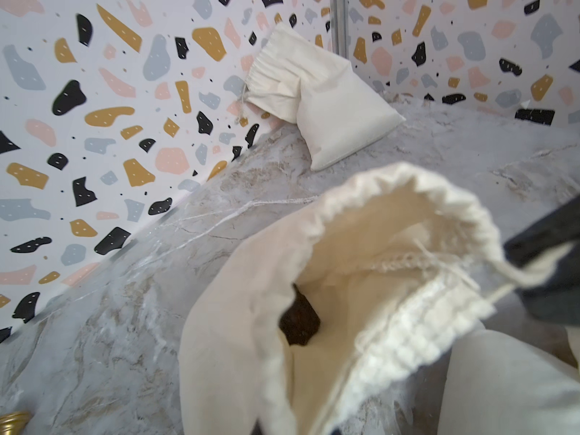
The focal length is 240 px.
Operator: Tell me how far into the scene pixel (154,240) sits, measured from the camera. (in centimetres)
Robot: 42.9 centimetres.
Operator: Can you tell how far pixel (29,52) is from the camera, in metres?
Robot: 0.308 metres.
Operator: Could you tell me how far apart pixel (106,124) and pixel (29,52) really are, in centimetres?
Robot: 9.8 centimetres.
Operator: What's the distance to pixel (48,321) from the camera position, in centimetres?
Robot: 37.5 centimetres.
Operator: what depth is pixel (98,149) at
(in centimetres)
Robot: 38.9 centimetres.
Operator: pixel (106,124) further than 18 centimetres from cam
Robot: Yes.
